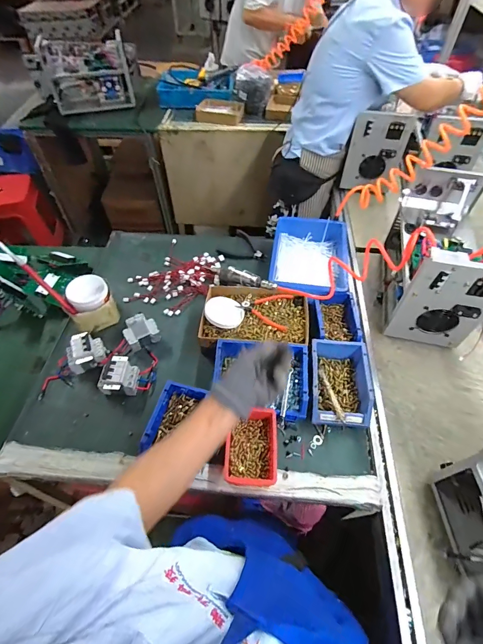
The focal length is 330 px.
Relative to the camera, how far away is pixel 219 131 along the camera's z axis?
161.9 cm

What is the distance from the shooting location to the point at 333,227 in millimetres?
1043

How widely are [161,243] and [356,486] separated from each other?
0.890 metres

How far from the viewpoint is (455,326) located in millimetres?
784

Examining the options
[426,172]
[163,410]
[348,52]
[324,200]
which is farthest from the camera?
[324,200]

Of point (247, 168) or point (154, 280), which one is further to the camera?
point (247, 168)

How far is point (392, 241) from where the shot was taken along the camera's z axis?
102.0cm

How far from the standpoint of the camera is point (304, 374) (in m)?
0.734

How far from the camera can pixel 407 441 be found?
2.390ft

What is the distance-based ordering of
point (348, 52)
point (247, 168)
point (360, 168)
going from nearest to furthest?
point (348, 52) → point (360, 168) → point (247, 168)

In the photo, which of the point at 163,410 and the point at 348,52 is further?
the point at 348,52

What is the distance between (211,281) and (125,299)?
25.1cm

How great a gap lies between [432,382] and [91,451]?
0.789 meters

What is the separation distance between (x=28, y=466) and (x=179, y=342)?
40.4cm

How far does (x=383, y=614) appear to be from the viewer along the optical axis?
0.584m

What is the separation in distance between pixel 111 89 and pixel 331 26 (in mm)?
1120

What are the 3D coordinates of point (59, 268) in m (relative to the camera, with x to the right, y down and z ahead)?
(-0.562, -0.166, 1.023)

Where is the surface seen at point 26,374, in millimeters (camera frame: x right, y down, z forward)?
(-580, 143, 894)

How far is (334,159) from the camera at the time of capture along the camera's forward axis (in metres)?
1.215

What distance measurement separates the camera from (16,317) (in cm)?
96.2

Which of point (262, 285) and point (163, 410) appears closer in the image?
point (163, 410)

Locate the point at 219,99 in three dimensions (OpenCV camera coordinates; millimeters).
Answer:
(-109, -1114, 1663)

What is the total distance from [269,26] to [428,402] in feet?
6.784
